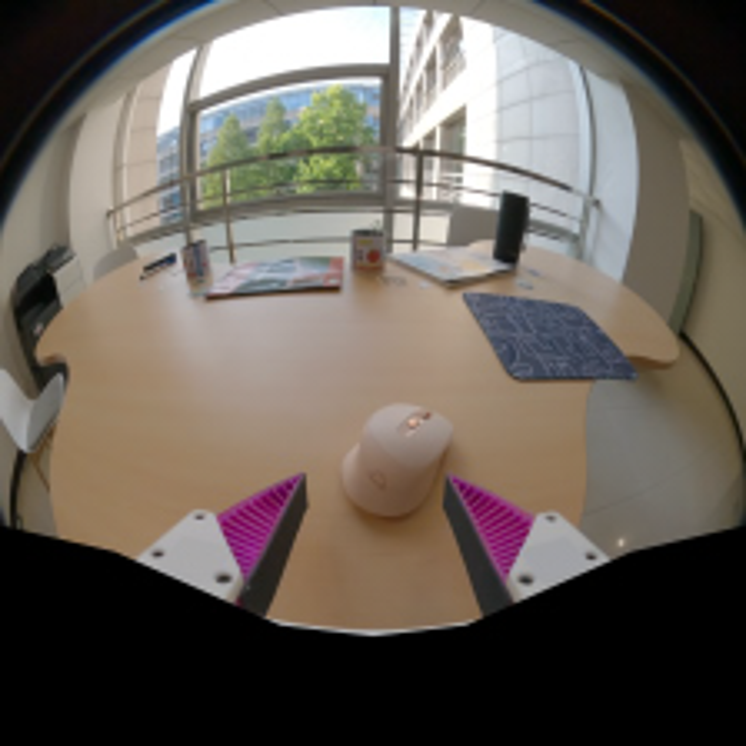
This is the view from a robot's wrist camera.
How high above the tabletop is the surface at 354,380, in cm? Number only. 0.0
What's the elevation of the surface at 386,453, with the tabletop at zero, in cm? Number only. 4.2
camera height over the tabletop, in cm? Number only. 21.3
